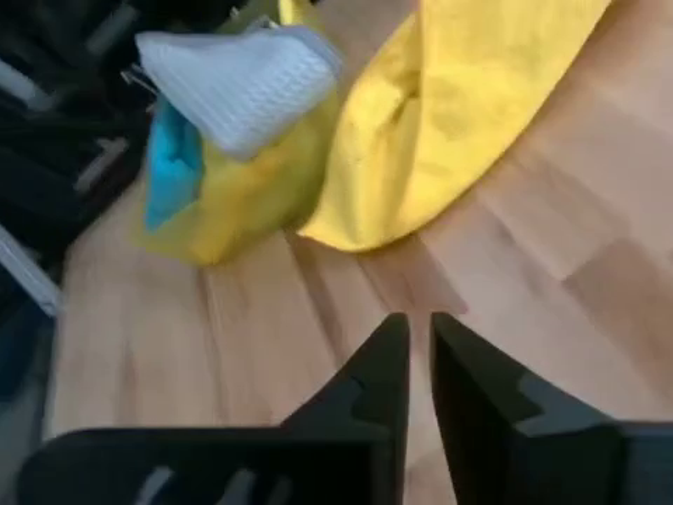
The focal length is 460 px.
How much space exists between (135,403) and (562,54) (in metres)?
0.413

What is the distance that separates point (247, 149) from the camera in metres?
0.300

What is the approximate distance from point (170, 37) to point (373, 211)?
0.190 metres

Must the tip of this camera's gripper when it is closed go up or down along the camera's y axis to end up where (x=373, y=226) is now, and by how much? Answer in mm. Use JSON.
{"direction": "up", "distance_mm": 36}

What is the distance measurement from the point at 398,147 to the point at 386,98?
0.038 m

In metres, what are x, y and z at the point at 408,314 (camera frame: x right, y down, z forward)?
(0.043, 0.037, 0.268)

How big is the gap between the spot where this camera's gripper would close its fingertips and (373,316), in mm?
177

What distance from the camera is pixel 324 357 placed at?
293mm

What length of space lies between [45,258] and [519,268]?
647 mm

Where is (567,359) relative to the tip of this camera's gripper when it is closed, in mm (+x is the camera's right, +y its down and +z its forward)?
(87, 31, 94)

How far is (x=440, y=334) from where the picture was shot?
0.091 m

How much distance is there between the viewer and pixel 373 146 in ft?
0.990

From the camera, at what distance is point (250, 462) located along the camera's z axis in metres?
0.036

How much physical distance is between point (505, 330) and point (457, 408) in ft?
0.535

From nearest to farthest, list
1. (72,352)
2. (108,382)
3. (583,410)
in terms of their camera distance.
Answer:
(583,410) → (108,382) → (72,352)

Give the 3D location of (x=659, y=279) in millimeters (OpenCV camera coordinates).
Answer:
(146, 12, 192)

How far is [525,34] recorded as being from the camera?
0.869 feet

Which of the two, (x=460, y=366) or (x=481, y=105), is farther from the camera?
(x=481, y=105)

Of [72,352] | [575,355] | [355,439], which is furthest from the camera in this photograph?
[72,352]

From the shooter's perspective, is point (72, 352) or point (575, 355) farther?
point (72, 352)

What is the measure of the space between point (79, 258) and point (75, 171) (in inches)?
5.06

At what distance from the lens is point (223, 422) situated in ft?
1.057

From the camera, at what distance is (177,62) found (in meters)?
0.322

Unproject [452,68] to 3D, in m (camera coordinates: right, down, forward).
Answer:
(0.072, -0.115, 0.279)

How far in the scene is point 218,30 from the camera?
541mm

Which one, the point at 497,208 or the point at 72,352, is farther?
the point at 72,352

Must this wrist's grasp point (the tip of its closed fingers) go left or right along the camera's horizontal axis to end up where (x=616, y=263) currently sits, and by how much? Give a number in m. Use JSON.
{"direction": "right", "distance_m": 0.114}
